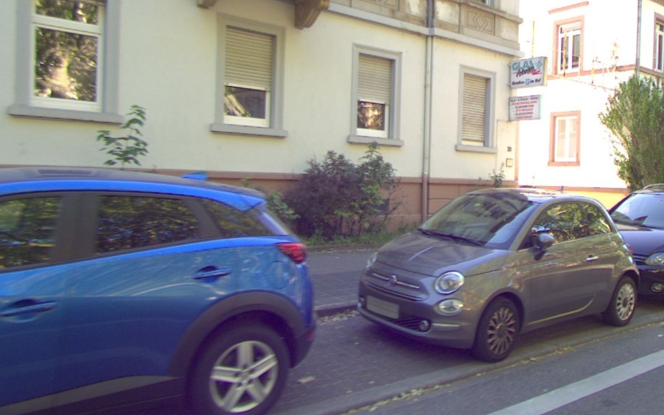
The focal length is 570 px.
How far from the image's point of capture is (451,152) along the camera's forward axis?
13.4 m

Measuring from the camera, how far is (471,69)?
13.6 metres

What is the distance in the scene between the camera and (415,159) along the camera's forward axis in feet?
42.5

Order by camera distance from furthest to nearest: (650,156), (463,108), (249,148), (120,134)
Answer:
1. (650,156)
2. (463,108)
3. (249,148)
4. (120,134)

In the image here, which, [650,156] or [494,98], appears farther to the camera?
[650,156]

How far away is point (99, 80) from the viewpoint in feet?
31.2

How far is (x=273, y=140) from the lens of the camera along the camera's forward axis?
36.1ft

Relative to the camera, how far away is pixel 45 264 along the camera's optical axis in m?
3.18

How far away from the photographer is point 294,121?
11.2m

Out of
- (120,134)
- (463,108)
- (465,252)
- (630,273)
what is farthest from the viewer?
(463,108)

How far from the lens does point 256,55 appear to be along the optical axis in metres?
10.9

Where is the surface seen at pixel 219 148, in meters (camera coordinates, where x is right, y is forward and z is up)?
(-1.94, 10.42, 1.00)

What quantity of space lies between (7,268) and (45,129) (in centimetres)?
654

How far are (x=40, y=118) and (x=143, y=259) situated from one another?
6486 mm

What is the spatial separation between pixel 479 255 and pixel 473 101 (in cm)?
966

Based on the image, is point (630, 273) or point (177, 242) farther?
point (630, 273)

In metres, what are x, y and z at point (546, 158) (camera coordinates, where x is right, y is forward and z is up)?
(8.27, 21.18, 1.79)

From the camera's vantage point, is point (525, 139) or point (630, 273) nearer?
point (630, 273)

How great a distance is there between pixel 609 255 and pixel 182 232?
4.55 metres

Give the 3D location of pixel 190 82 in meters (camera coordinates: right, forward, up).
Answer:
(-2.36, 10.07, 2.06)

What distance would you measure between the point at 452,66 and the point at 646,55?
9613 mm

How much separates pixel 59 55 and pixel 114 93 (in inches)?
254

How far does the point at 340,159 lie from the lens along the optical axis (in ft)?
35.7
